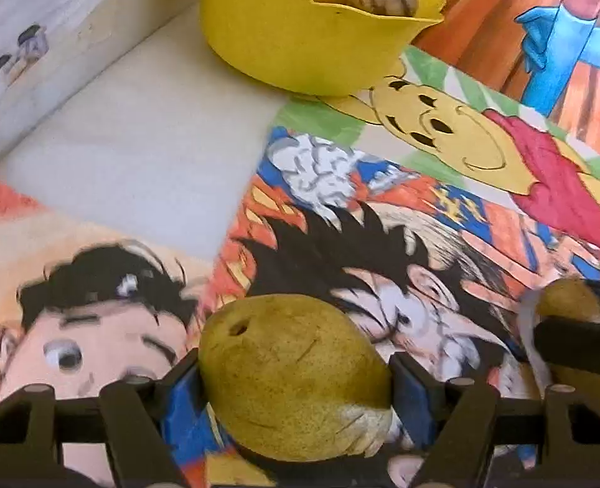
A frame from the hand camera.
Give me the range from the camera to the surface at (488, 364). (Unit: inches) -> 9.2 inches
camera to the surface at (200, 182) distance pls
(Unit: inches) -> 10.1 inches
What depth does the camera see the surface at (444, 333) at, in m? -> 0.238 metres
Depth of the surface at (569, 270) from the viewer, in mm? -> 297 millimetres
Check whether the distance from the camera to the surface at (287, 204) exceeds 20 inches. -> No
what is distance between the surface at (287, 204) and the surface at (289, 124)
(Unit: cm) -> 8.0 centimetres
